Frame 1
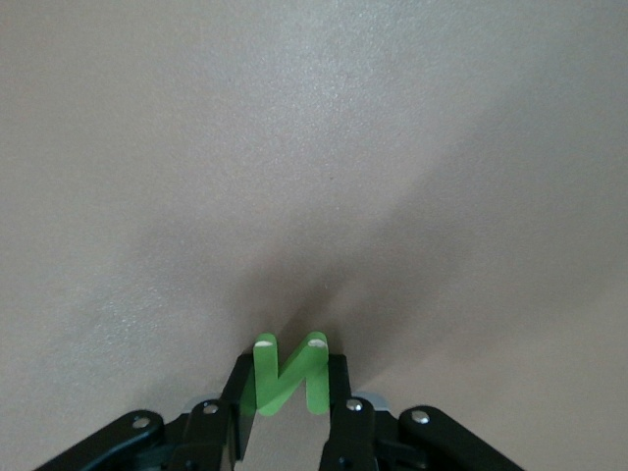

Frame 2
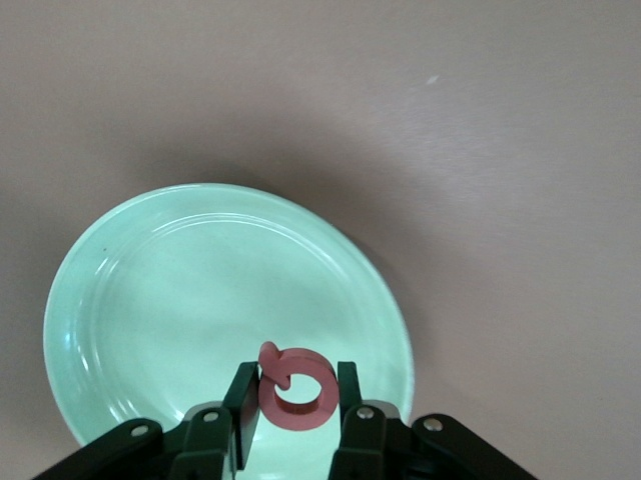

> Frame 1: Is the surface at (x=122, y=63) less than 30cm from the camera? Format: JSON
{"result": true}
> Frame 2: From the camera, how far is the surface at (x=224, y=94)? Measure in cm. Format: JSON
{"result_cm": 19.8}
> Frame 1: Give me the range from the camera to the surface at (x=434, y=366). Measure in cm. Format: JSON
{"result_cm": 16.0}
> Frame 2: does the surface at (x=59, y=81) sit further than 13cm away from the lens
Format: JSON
{"result": true}
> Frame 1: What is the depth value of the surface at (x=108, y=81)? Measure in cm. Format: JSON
{"result_cm": 14.1}
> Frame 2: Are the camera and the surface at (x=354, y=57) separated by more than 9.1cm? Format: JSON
{"result": true}
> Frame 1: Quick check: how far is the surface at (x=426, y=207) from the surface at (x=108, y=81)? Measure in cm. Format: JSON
{"result_cm": 13.0}
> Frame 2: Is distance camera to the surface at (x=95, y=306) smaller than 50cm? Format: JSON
{"result": true}
